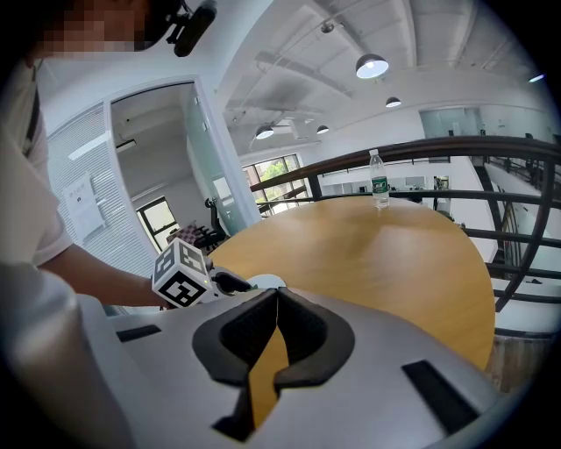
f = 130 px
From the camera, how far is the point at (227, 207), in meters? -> 1.623
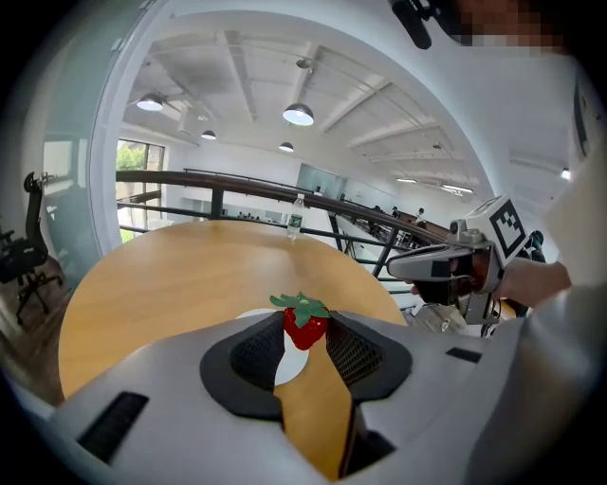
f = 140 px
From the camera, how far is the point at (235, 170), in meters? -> 5.279
